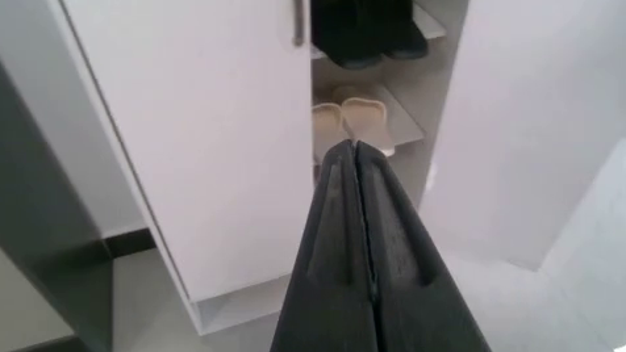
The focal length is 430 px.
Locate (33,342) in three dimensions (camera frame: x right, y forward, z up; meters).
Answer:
(-0.467, 0.728, -0.278)

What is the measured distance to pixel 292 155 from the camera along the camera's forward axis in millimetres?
626

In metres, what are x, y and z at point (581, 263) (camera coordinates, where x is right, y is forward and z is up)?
(0.627, 1.003, -0.205)

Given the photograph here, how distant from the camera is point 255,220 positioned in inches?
27.37

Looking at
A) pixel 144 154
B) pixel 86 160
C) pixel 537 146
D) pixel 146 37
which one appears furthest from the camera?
pixel 86 160

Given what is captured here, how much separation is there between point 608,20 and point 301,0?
37.2 cm

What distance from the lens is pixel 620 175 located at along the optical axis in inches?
46.40

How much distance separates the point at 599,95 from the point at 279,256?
1.826 feet

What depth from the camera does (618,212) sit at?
1.10 meters

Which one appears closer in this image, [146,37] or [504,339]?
[146,37]

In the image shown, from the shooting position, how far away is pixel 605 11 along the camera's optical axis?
0.51 meters

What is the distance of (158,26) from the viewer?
0.44 meters

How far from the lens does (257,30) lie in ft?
1.56

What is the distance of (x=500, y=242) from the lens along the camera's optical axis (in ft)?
2.69

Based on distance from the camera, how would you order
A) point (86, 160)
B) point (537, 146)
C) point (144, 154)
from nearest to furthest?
point (144, 154), point (537, 146), point (86, 160)

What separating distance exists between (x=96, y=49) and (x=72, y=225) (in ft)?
1.66

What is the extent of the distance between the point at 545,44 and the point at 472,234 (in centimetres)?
39.5

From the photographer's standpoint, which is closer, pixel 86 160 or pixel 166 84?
pixel 166 84

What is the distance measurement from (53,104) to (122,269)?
1.380 ft

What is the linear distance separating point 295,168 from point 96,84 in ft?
0.94

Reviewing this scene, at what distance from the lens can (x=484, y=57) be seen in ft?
1.97

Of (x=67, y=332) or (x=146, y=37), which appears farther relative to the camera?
(x=67, y=332)

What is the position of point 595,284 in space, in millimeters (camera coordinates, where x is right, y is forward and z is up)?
(637, 970, -246)
